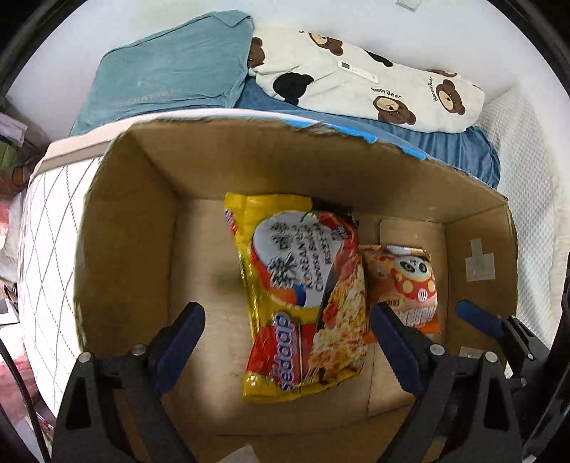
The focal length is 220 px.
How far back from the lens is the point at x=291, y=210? 17.4 centimetres
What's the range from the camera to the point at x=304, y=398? 17.2 centimetres
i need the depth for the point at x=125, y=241 10.1 centimetres
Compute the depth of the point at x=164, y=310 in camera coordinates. 14.9 centimetres
